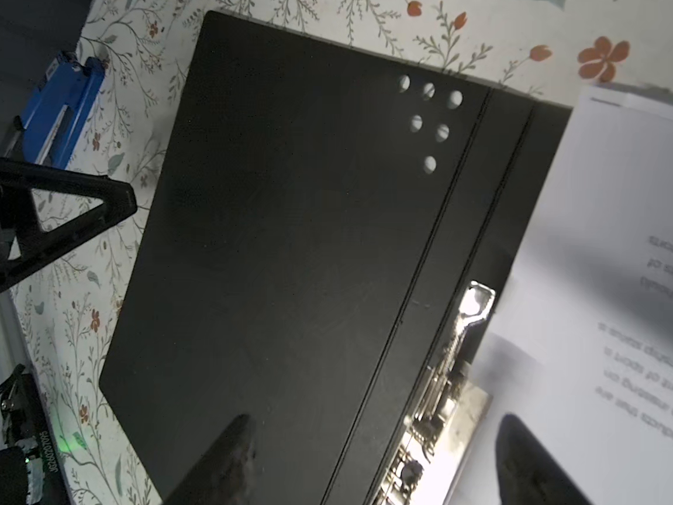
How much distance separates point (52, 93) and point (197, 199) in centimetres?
23.4

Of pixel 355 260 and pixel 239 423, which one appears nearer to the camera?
pixel 239 423

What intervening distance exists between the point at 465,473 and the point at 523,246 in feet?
0.292

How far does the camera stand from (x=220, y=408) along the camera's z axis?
268mm

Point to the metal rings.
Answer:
(443, 387)

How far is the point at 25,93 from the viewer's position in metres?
0.501

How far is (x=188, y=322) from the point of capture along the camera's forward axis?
0.967ft

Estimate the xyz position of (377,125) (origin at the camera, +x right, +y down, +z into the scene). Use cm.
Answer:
(2.1, -6.2, 19.7)

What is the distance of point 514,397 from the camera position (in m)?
0.151

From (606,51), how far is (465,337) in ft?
0.389

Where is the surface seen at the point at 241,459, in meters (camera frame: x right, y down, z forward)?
(-0.019, 0.040, 0.090)

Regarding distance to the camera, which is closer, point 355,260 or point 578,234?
point 578,234

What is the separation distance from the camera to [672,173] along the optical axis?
11.8 centimetres

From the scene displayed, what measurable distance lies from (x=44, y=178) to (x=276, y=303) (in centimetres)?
12.9

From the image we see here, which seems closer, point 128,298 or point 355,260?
point 355,260

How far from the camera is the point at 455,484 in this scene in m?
0.165

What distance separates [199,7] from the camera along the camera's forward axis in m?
0.307

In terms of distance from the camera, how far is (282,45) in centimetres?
24.3
